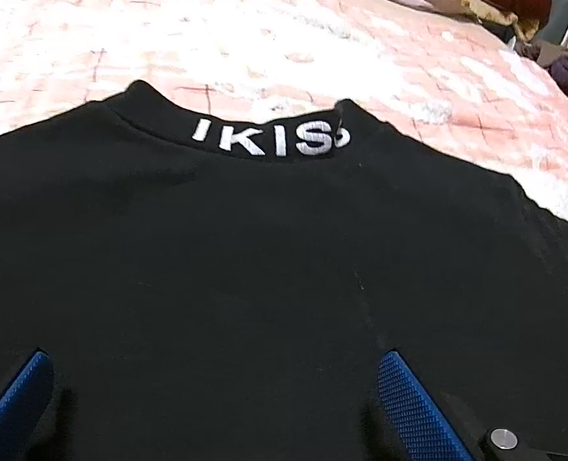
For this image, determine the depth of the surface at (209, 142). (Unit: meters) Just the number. 0.194
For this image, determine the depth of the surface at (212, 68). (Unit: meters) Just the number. 0.283
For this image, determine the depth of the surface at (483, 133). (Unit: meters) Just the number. 0.323
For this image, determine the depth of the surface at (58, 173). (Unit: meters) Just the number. 0.156
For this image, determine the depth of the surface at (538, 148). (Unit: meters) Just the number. 0.346
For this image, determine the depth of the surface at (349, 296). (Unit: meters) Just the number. 0.160
